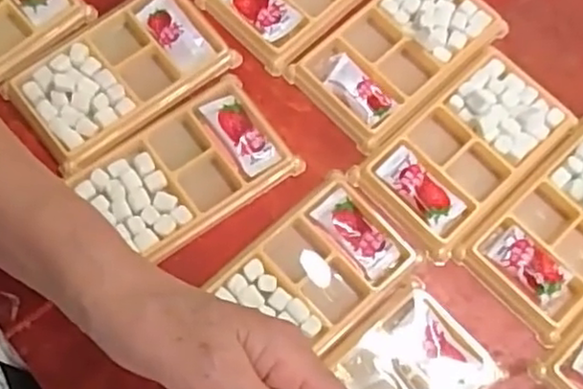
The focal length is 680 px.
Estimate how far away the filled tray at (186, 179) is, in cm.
42.6
